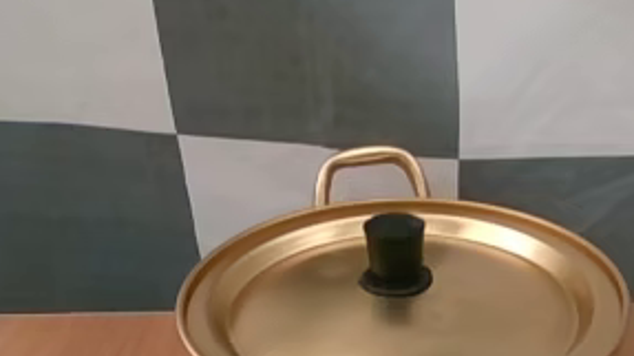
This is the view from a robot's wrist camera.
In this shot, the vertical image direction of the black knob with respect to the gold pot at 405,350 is up.
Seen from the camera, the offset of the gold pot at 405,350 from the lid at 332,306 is 2.6 cm right, 1.5 cm down and 2.7 cm back.
